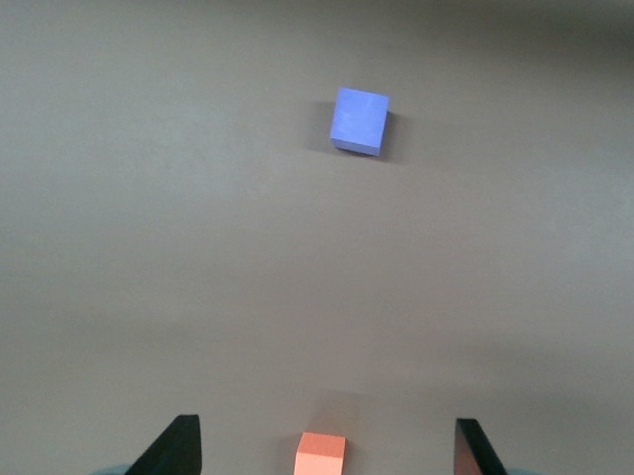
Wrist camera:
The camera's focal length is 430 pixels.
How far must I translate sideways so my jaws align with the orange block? 1.4in to the left
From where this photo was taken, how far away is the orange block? Around 21.8in
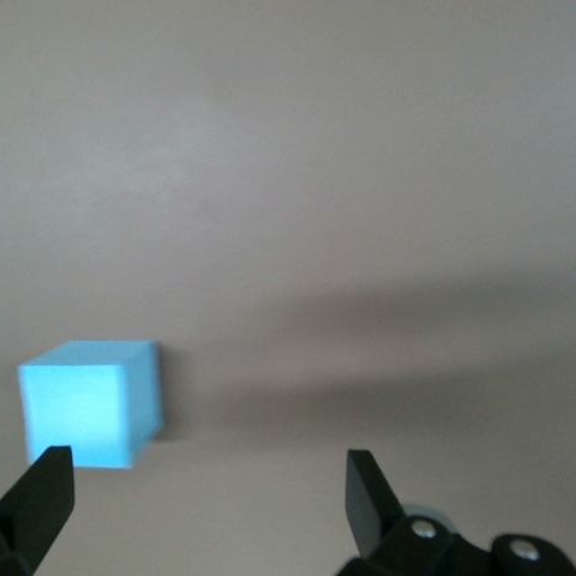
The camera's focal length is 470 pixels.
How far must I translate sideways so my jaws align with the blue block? 2.7in to the left
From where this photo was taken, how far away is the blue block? Around 9.4in
